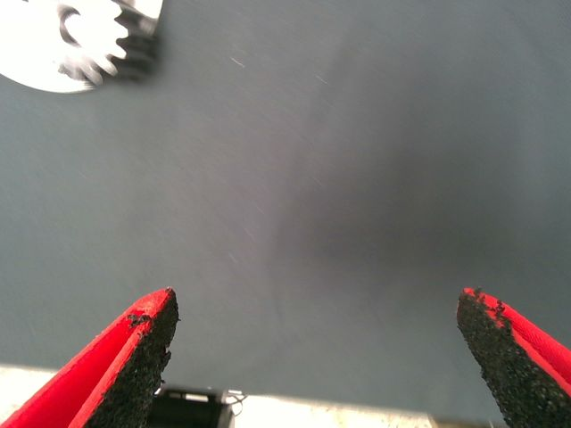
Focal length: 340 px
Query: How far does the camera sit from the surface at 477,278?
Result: Somewhere near 23.2 centimeters.
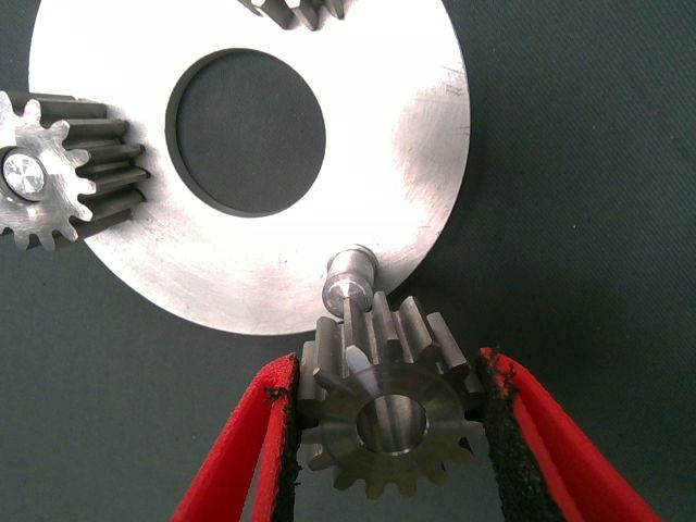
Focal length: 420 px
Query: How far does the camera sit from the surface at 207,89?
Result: Somewhere near 13.1 centimeters.
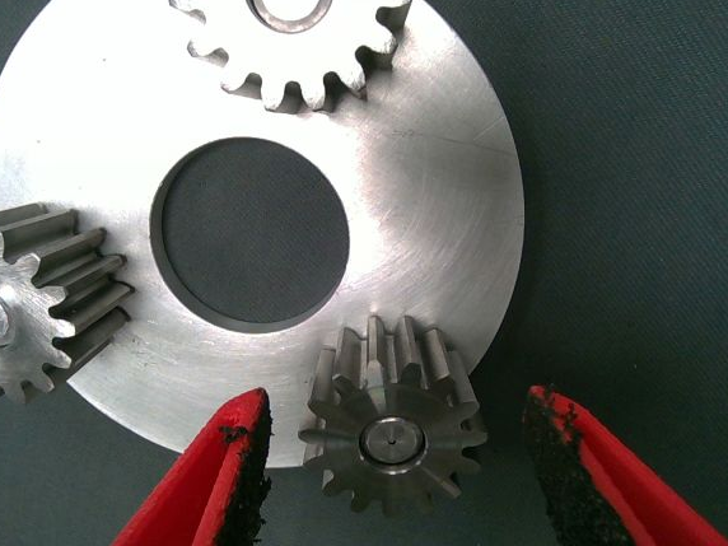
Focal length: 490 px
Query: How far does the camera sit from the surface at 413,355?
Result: Somewhere near 10.7 centimeters.
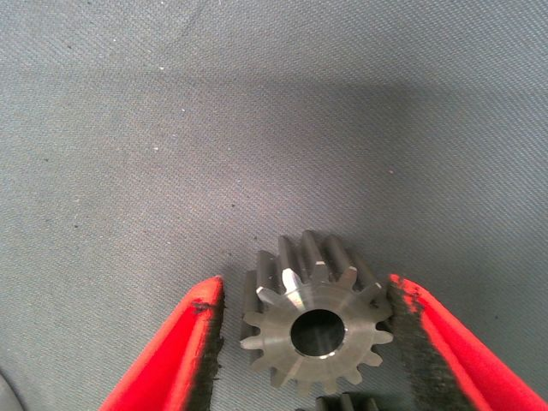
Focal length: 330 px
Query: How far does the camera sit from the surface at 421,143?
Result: Somewhere near 10.2 centimeters.
